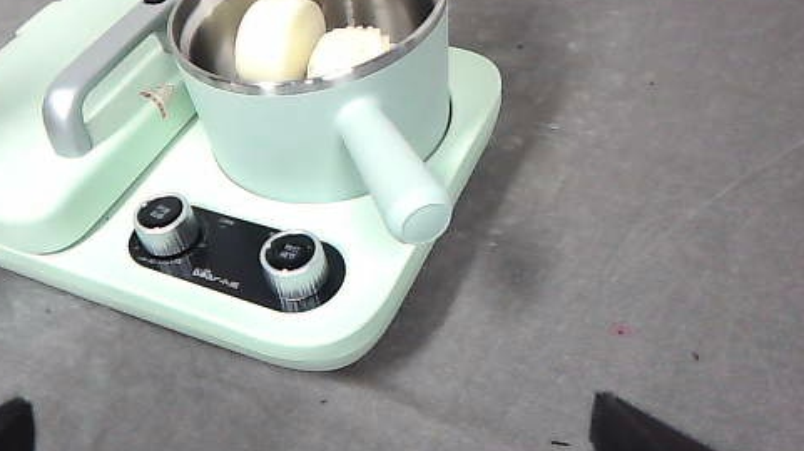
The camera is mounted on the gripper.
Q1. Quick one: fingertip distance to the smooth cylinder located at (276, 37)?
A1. 34.9 cm

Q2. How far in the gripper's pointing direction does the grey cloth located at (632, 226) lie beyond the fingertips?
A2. 31.7 cm

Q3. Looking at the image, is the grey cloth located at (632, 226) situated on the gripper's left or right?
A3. right

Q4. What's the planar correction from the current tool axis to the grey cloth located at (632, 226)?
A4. right: 19.1 cm, then down: 8.3 cm

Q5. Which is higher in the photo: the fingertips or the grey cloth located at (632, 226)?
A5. the grey cloth located at (632, 226)

